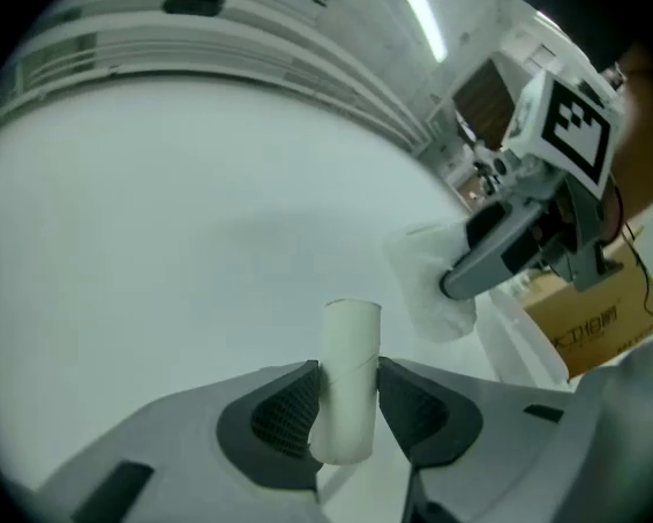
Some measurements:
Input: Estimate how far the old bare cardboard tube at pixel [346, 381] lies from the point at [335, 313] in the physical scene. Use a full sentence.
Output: The segment joining the point at [335, 313] and the old bare cardboard tube at pixel [346, 381] has a length of 4.2 centimetres.
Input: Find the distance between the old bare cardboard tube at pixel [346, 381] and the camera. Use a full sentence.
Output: In camera coordinates, the old bare cardboard tube at pixel [346, 381] has a depth of 8.9 centimetres.
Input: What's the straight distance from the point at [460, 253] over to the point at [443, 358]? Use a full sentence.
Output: The real-world distance between the point at [460, 253] and the point at [443, 358] is approximately 37.2 centimetres.
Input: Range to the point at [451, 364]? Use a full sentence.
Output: Relative to the camera, the point at [451, 364] sits at a depth of 33.6 centimetres.
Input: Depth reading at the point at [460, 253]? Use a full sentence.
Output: The z-distance from the camera to the point at [460, 253] is 11.6 centimetres.
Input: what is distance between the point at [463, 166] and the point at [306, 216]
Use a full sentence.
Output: The distance of the point at [463, 166] from the point at [306, 216] is about 553.6 centimetres.
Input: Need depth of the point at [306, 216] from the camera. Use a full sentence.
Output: The depth at the point at [306, 216] is 35.3 centimetres.
